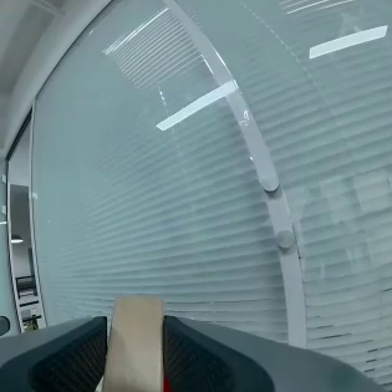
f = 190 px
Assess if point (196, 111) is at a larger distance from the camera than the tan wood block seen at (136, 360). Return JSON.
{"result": true}
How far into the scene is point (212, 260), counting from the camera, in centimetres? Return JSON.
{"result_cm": 37.4}
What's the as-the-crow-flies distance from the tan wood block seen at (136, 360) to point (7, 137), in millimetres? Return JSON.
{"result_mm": 2328}
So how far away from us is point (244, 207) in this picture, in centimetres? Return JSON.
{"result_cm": 36.6}
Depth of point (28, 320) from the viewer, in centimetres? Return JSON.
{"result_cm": 109.5}
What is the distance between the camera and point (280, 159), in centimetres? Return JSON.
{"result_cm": 34.7}
